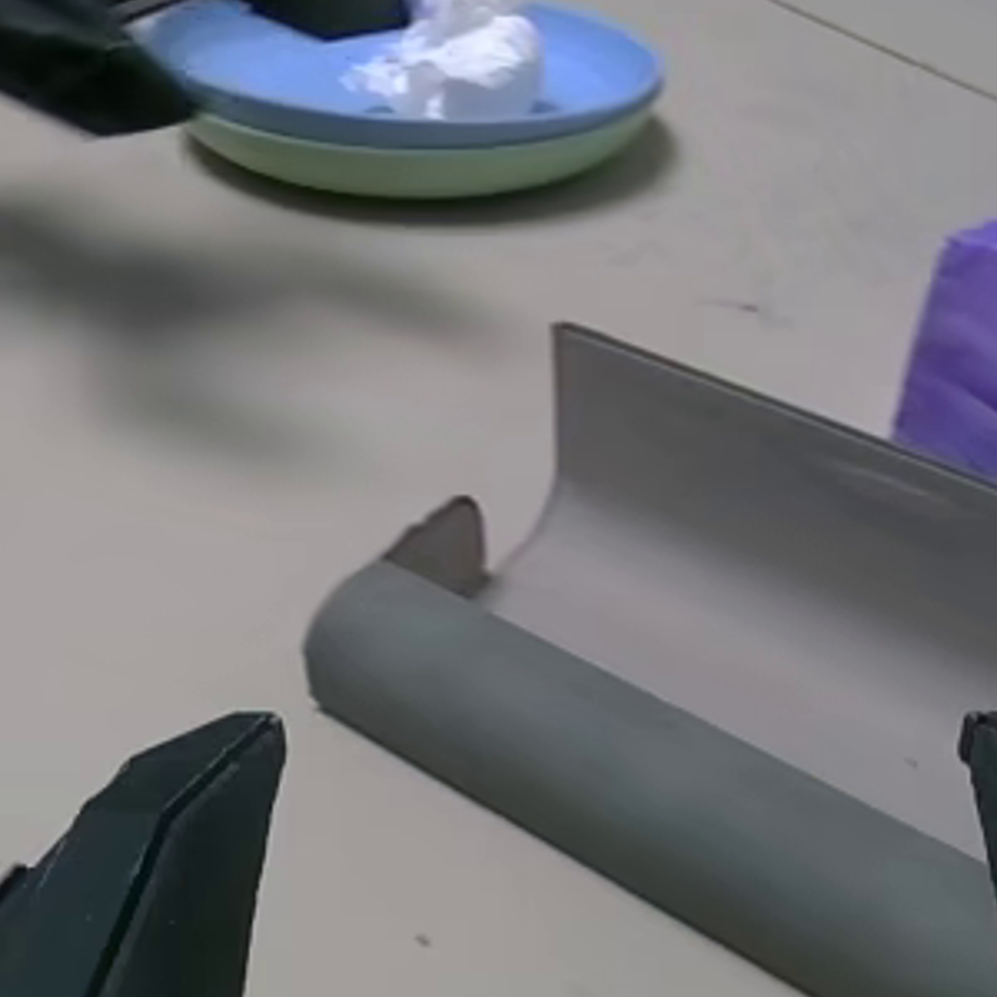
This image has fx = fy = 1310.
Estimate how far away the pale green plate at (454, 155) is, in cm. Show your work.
Physical size ≈ 13.5 cm
Edge pixels: (224, 157), (613, 154)
Apparent size = sqrt((613 - 224)^2 + (157 - 154)^2) = 389 px
Distance = focal length * physical size / apparent size = 1310 * 13.5 / 389 = 45.5 cm
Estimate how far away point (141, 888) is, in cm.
9.1
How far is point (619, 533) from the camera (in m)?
0.296
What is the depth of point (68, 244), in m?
0.412
